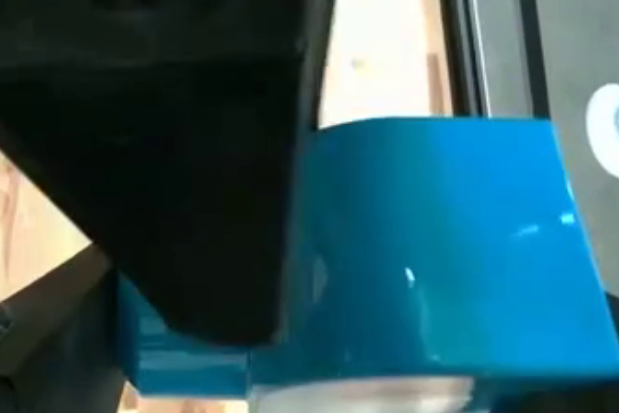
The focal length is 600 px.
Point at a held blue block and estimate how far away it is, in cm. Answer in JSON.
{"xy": [437, 255], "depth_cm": 6.9}
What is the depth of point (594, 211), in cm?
178.0
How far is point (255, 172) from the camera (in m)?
0.044
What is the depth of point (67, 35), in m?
0.038
